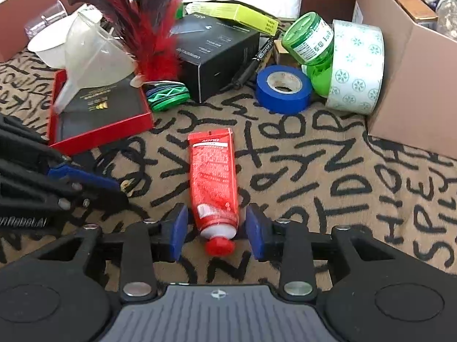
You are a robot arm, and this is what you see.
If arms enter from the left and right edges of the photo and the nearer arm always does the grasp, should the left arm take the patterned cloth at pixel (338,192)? no
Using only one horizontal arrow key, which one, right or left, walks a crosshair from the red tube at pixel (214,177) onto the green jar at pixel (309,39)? right
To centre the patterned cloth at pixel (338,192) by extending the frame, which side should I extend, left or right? right
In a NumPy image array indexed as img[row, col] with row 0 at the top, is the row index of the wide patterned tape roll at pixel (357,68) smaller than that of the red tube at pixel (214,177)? yes
